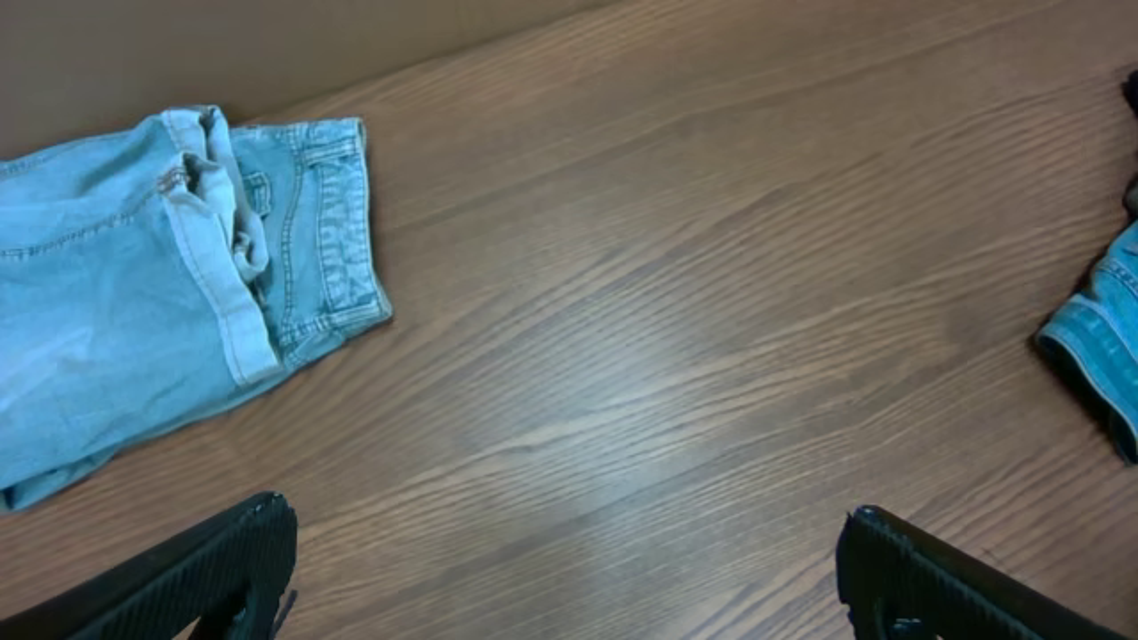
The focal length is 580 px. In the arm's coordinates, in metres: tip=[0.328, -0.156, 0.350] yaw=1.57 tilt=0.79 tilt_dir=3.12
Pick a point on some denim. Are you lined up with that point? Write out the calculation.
Denim: pixel (187, 276)
Spot straight below the gripper: (558, 521)
Error right in the picture ≈ -0.275 m
Error up in the picture ≈ 0.166 m
Picture right, in the arm's axes = (cos(yaw), sin(yaw)) = (cos(1.57), sin(1.57)) = (0.001, 1.000)
Picture up, in the arm's axes = (-sin(yaw), cos(yaw)) = (-1.000, 0.001)
Move = error right * picture right + error up * picture up = -0.275 * (0.001, 1.000) + 0.166 * (-1.000, 0.001) = (-0.166, -0.275) m
Goal = tip + move = (0.328, -0.156) + (-0.166, -0.275) = (0.162, -0.431) m
Distance to move = sqrt((-0.166)^2 + (-0.275)^2) = 0.321 m
Lined up (within 0.02 m)? 0.321 >= 0.02, so no
